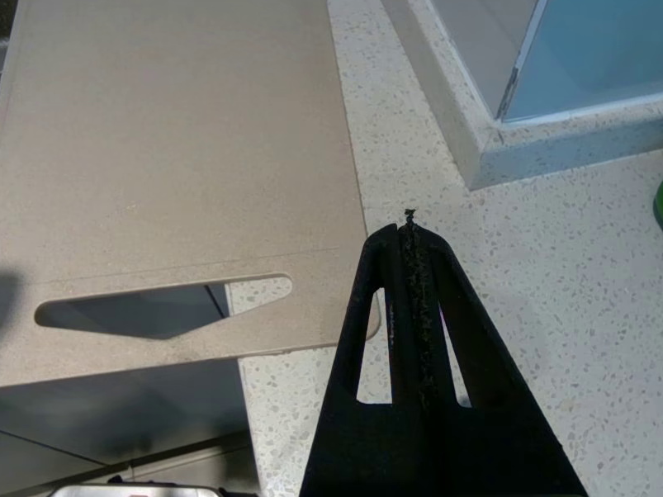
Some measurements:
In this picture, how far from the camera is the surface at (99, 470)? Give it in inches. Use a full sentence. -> From the lens, the surface at (99, 470) is about 40.4 inches away.
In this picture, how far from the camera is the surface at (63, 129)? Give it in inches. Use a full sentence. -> From the lens, the surface at (63, 129) is about 15.2 inches away.
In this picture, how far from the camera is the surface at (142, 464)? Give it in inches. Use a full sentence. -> From the lens, the surface at (142, 464) is about 43.3 inches away.
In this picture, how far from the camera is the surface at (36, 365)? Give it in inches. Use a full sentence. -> From the lens, the surface at (36, 365) is about 12.0 inches away.
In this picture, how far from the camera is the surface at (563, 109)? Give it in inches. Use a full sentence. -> From the lens, the surface at (563, 109) is about 13.0 inches away.
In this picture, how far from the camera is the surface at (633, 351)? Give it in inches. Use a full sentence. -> From the lens, the surface at (633, 351) is about 12.0 inches away.
